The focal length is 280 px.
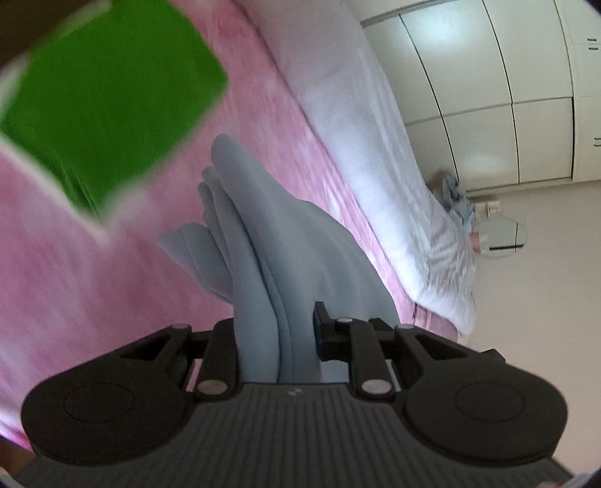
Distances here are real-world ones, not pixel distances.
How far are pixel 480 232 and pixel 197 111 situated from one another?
2.24 meters

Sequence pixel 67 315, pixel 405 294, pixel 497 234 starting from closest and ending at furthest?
pixel 67 315, pixel 405 294, pixel 497 234

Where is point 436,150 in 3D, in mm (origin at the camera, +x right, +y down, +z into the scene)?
(1055, -703, 1856)

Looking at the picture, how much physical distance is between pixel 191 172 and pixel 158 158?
64 millimetres

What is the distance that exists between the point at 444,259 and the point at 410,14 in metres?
1.41

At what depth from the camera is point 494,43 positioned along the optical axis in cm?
106.0

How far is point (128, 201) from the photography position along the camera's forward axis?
0.28 meters

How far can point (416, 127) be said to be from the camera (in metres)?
1.76

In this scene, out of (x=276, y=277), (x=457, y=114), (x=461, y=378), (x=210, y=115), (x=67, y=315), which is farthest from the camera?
(x=457, y=114)

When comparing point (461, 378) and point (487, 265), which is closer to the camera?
point (461, 378)

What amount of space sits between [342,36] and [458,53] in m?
1.29

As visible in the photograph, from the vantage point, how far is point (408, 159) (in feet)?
3.29

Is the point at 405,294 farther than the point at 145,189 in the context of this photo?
Yes

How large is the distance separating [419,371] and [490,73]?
2.02 metres

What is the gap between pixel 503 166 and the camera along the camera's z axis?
5.704ft

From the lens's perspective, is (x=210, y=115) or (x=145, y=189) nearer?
(x=145, y=189)

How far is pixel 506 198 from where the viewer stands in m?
1.92

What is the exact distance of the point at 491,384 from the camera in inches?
2.06

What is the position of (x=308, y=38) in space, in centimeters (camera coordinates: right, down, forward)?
(2.9, -44.5, 49.3)

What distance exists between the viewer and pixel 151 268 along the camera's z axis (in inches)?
12.12

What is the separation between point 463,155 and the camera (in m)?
1.80

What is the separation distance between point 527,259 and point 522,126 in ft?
3.22

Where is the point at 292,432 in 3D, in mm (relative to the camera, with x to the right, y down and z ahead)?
(-1, 38, 48)
